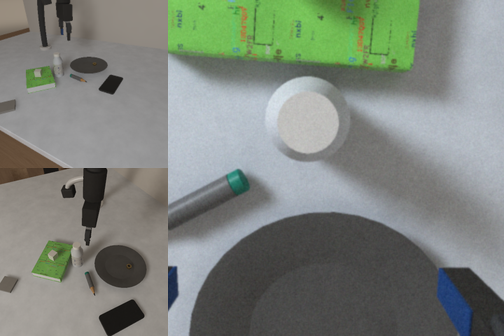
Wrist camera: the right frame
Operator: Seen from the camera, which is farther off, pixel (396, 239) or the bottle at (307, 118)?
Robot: pixel (396, 239)
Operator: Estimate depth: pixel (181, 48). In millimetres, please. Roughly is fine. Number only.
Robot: 278
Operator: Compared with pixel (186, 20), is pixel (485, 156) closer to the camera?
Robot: no
